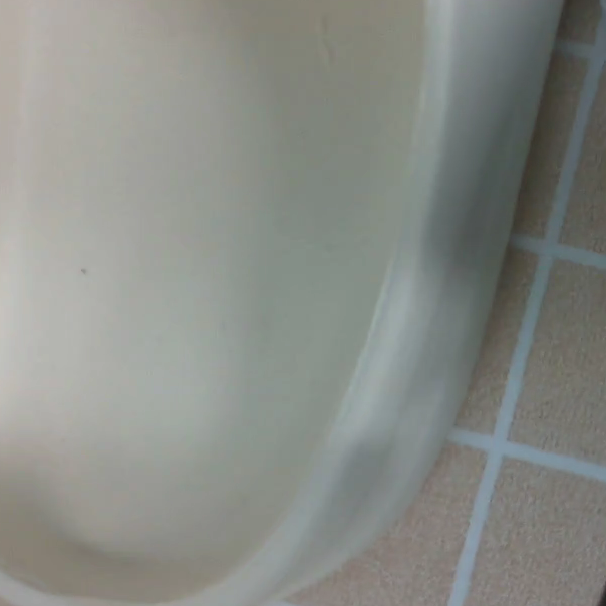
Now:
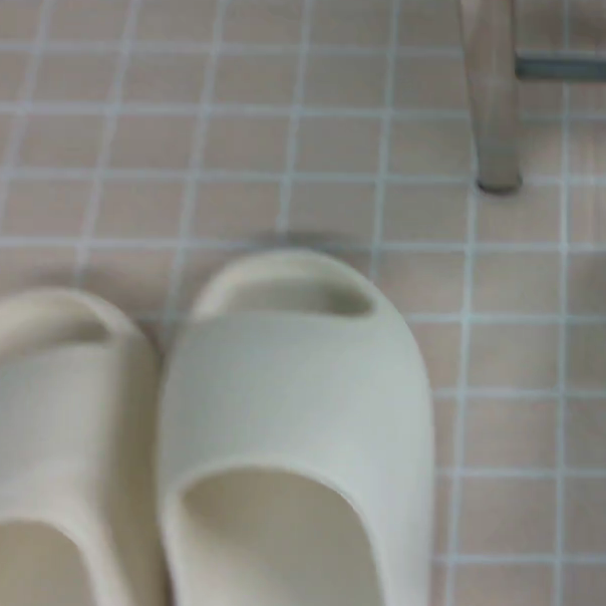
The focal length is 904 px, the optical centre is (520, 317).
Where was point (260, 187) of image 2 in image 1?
out of view
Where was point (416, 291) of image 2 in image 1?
out of view
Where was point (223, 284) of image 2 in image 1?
out of view
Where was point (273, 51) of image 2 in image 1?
out of view
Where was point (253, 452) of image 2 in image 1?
out of view
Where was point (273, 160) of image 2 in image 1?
out of view
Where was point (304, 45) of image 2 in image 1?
out of view
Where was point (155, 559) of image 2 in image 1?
out of view
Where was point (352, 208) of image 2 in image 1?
out of view
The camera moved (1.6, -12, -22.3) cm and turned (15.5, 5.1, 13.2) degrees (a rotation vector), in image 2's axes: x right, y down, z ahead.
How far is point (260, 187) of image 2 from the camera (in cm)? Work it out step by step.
Match in image 1: out of view, so can't triangulate
Depth: about 46.8 cm
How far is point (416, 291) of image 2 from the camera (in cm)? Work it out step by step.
Match in image 1: out of view, so can't triangulate
Depth: about 44.9 cm
